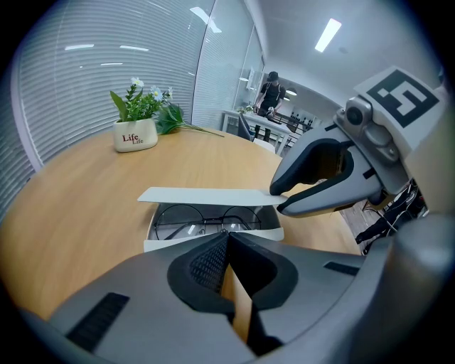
**Question:** Of the spot at [303, 195] and the person at [271, 88], which is a longer way from the camera? Reply in plain English.
**Answer:** My answer is the person at [271, 88].

**Question:** For the spot at [194, 223] and the spot at [152, 159], whose distance to the camera is larger? Reply in plain English.
**Answer:** The spot at [152, 159] is further away.

**Question:** Depth to the spot at [260, 108], please. I need it in centimetres. No need to be exact. Reply in plain English.
**Answer:** 199 cm or so.

**Question:** Quick one: depth of the spot at [151, 166] (centimetres)? No need to be exact. Reply in plain English.
**Answer:** The depth is 20 cm.

